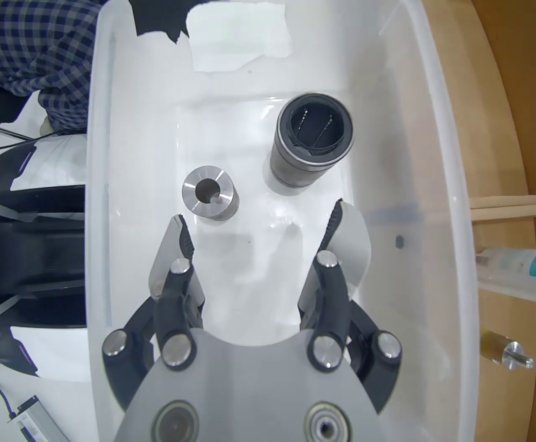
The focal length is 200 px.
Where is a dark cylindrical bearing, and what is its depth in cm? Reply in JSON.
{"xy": [313, 138], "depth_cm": 15.0}
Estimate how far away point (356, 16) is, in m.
0.124
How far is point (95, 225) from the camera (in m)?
0.101
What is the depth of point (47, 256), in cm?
44.4
